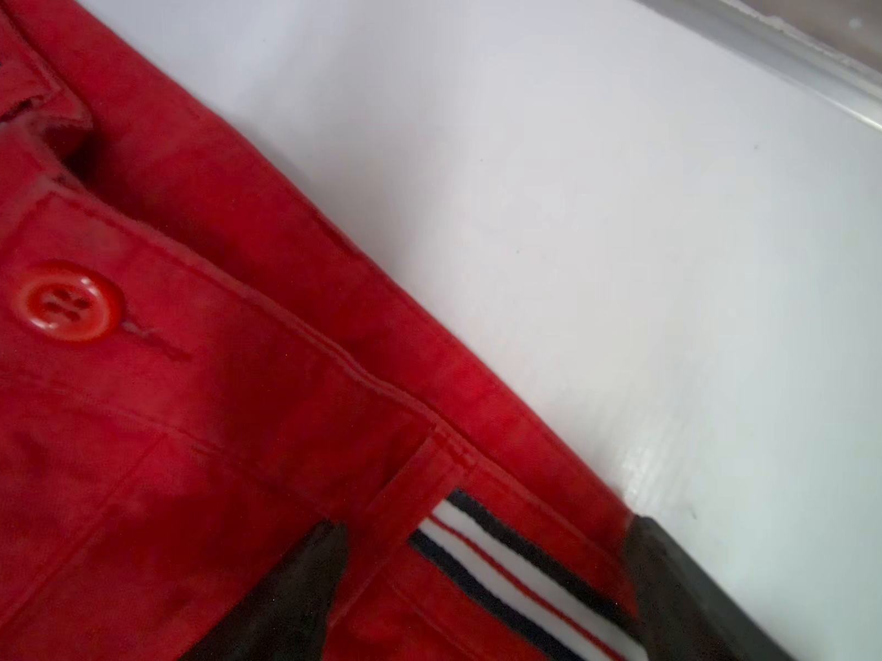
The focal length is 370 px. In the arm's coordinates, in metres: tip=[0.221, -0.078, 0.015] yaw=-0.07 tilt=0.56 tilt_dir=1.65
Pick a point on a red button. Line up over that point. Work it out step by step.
Red button: at (68, 301)
Where the gripper would land: (483, 535)
Error right in the picture ≈ -0.076 m
Error up in the picture ≈ 0.053 m
Picture right, in the arm's axes = (cos(yaw), sin(yaw)) = (cos(-0.07), sin(-0.07)) = (0.998, -0.070)
Picture up, in the arm's axes = (-sin(yaw), cos(yaw)) = (0.070, 0.998)
Move = error right × picture right + error up × picture up = -0.076 × (0.998, -0.070) + 0.053 × (0.070, 0.998) = (-0.072, 0.058) m
Goal = tip + move = (0.221, -0.078) + (-0.072, 0.058) = (0.149, -0.020) m
Length of the move = √((-0.072)² + 0.058²) = 0.092 m
Lined up to begin with (within 0.02 m)? 0.092 ≥ 0.02, so no
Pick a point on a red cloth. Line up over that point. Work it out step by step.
Red cloth: at (277, 402)
Where the gripper would land: (483, 535)
Error right in the picture ≈ -0.048 m
Error up in the picture ≈ 0.033 m
Picture right, in the arm's axes = (cos(yaw), sin(yaw)) = (cos(-0.07), sin(-0.07)) = (0.998, -0.070)
Picture up, in the arm's axes = (-sin(yaw), cos(yaw)) = (0.070, 0.998)
Move = error right × picture right + error up × picture up = -0.048 × (0.998, -0.070) + 0.033 × (0.070, 0.998) = (-0.046, 0.036) m
Goal = tip + move = (0.221, -0.078) + (-0.046, 0.036) = (0.175, -0.042) m
Length of the move = √((-0.046)² + 0.036²) = 0.058 m
Lined up to begin with (within 0.02 m)? 0.058 ≥ 0.02, so no
